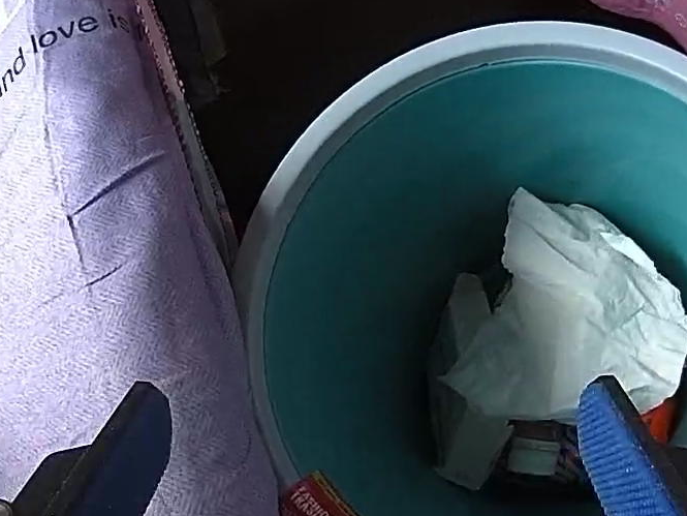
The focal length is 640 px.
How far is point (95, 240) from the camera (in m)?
0.20
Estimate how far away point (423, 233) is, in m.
0.34
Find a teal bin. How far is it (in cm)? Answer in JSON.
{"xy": [387, 200], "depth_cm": 30.5}
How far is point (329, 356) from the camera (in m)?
0.29
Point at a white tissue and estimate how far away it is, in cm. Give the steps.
Pixel: (589, 307)
Opposite edges: (546, 419), (618, 229)
Size in the image = sqrt((618 - 546)**2 + (419 - 229)**2) = 203 px
True size ~ 11.0 cm
Distance from the camera = focal length * true size / size in the image = 640 * 11.0 / 203 = 34.7 cm
